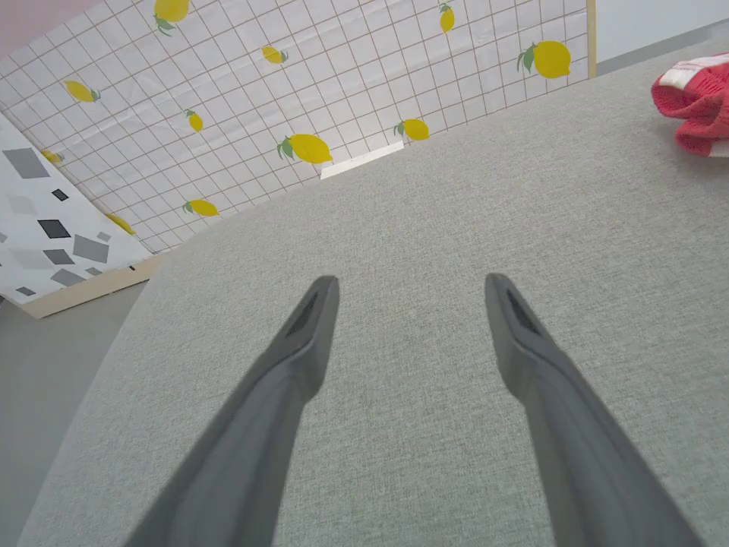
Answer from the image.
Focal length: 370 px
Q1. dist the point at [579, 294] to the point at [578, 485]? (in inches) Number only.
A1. 6.4

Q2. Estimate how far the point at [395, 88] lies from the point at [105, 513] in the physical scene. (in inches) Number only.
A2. 33.4

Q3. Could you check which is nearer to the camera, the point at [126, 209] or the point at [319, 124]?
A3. point at [319, 124]

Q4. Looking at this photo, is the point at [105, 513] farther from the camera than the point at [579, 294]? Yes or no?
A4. yes

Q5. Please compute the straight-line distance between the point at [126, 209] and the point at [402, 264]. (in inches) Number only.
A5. 40.8

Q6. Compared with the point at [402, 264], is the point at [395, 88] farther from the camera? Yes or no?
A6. yes

